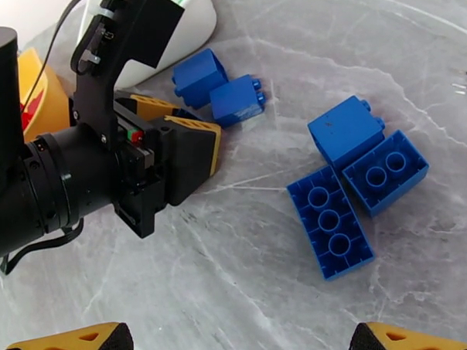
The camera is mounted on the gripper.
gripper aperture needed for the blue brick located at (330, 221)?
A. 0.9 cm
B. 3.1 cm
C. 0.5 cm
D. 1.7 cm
B

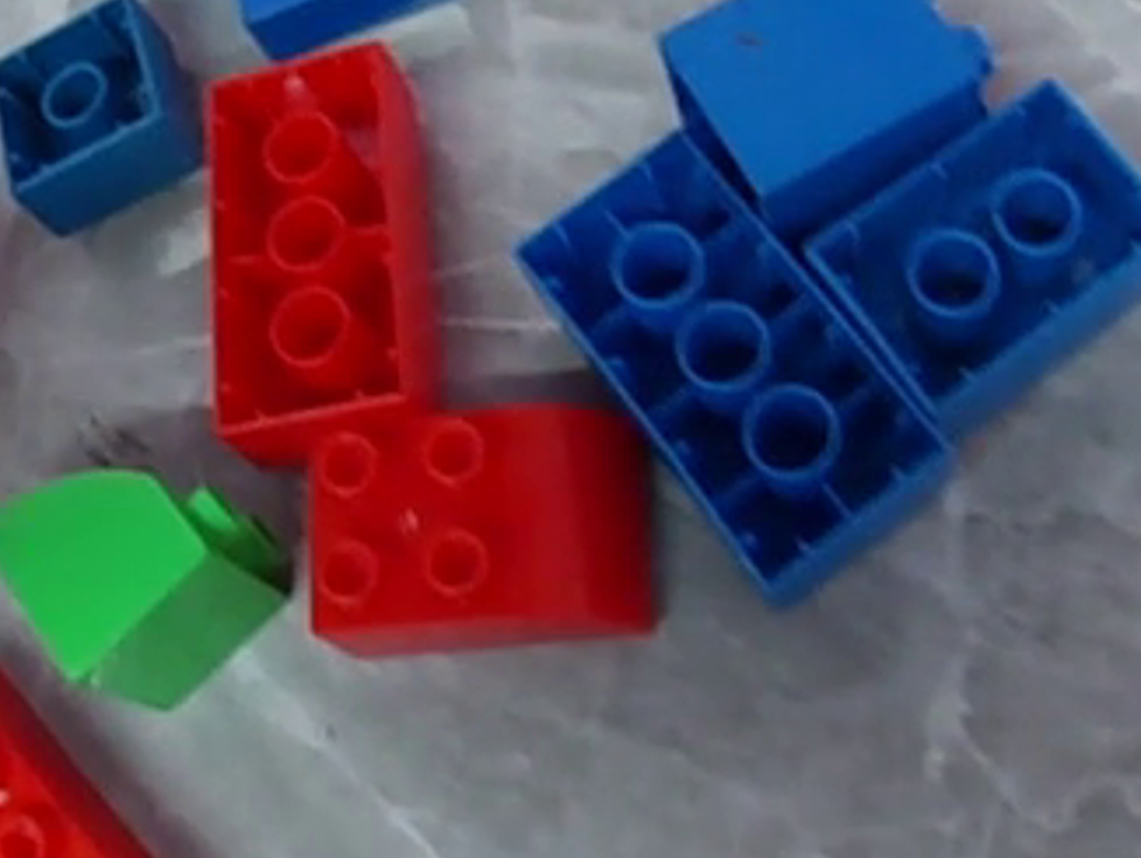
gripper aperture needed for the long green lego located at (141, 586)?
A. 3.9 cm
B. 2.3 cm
A

